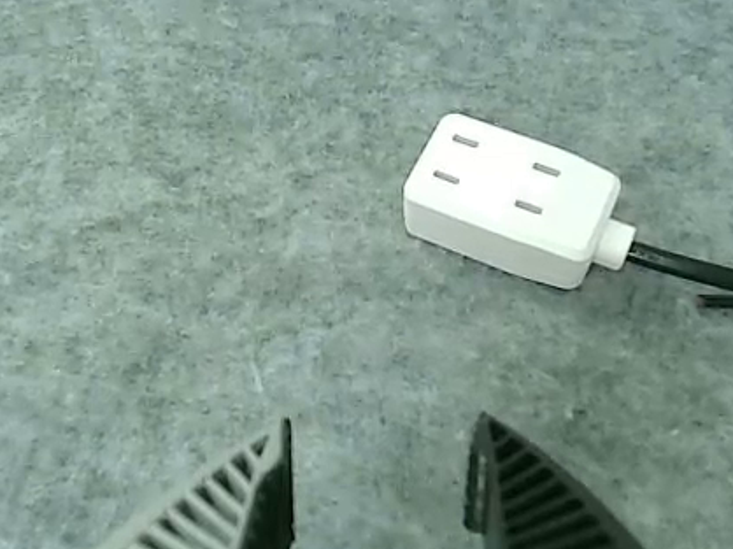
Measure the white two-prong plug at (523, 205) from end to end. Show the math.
Actual size ~ 5.7 cm
Edges: (414, 165), (631, 246)
Size in pixels = sqrt((631 - 414)**2 + (246 - 165)**2) = 232 px
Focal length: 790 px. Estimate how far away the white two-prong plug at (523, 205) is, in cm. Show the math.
Depth = focal length * actual size / size in pixels = 790 * 5.7 / 232 = 19.4 cm
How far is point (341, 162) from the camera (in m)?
0.223
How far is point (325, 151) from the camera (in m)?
0.225
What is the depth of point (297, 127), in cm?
22.9
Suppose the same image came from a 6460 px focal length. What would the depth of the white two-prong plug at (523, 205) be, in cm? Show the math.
Depth = focal length * actual size / size in pixels = 6460 * 5.7 / 232 = 158.7 cm
